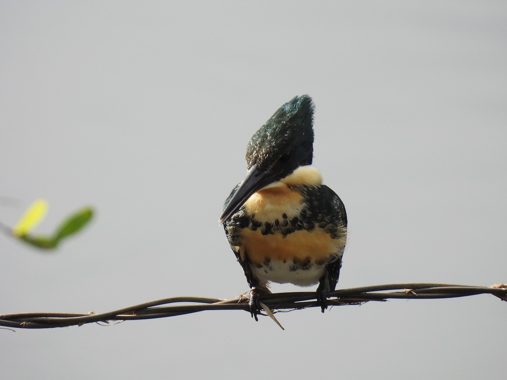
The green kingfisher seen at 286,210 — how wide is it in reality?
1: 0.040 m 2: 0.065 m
2
